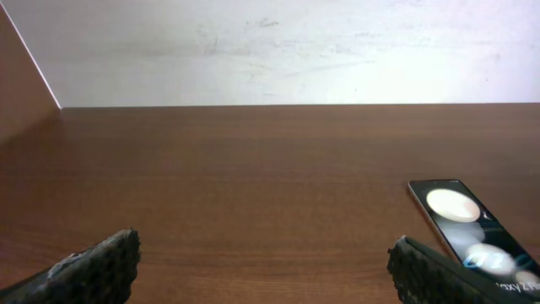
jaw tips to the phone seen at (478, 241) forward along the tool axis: 5.7 in
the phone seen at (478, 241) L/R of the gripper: right
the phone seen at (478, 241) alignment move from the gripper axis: right 8.6 in, down 5.4 in
